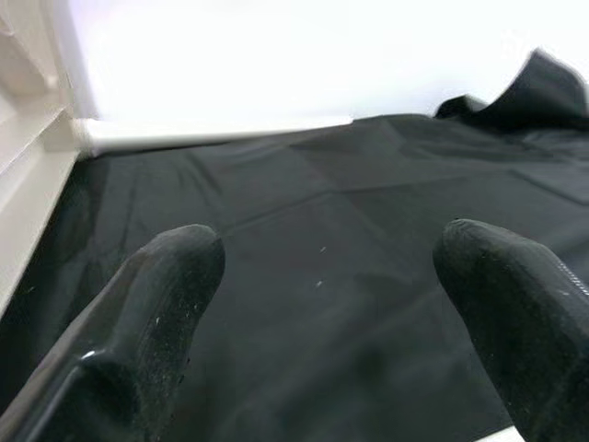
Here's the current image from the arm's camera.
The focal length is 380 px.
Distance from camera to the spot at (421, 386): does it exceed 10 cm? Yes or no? Yes
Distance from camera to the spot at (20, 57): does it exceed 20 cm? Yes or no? Yes
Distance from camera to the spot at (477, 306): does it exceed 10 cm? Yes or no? No
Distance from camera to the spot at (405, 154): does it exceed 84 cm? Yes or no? No
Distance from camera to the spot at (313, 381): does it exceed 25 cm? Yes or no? No
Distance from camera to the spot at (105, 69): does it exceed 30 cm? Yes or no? Yes
